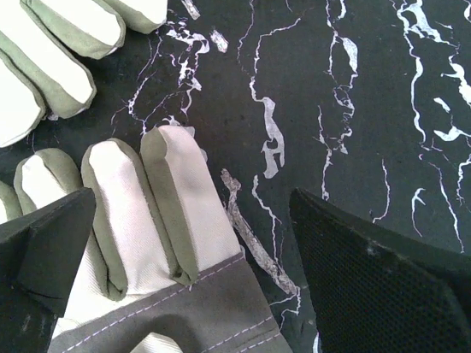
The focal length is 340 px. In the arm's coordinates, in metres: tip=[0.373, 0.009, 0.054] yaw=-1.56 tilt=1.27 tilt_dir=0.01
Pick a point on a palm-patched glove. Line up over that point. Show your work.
Palm-patched glove: pixel (155, 224)
Spot straight below the gripper: (193, 209)
Offset right in the picture: about -0.020 m
Offset up in the picture: about -0.008 m
Picture right, in the arm's axes = (cos(yaw), sin(yaw)) = (cos(-1.56), sin(-1.56)) = (0.011, -1.000)
Picture up, in the arm's axes = (-sin(yaw), cos(yaw)) = (1.000, 0.011)
Move = offset right * picture right + offset up * picture up = -0.020 * (0.011, -1.000) + (-0.008) * (1.000, 0.011) = (-0.008, 0.020) m
Target = tip + move = (0.373, 0.009) + (-0.008, 0.020) = (0.365, 0.029) m
Distance to move = sqrt((-0.008)^2 + 0.020^2) = 0.022 m
Lined up before moving (within 0.02 m)? 0.022 >= 0.02, so no
